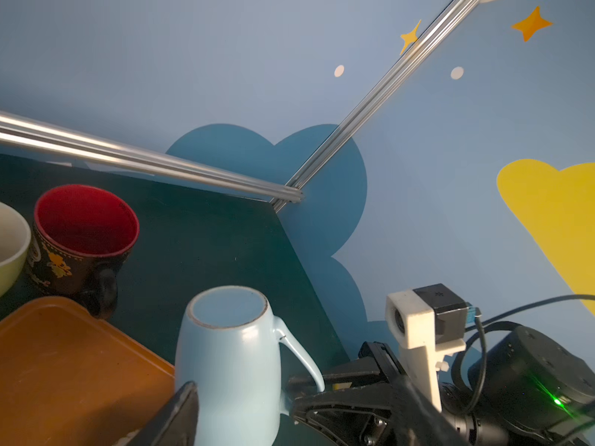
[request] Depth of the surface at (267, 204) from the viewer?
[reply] ~83.8 centimetres
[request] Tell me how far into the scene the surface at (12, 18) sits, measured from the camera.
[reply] ~30.0 centimetres
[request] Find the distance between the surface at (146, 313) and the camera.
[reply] ~38.6 centimetres
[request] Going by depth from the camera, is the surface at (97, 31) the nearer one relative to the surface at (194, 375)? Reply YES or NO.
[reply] NO
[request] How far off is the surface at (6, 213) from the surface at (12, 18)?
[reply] ~20.9 centimetres
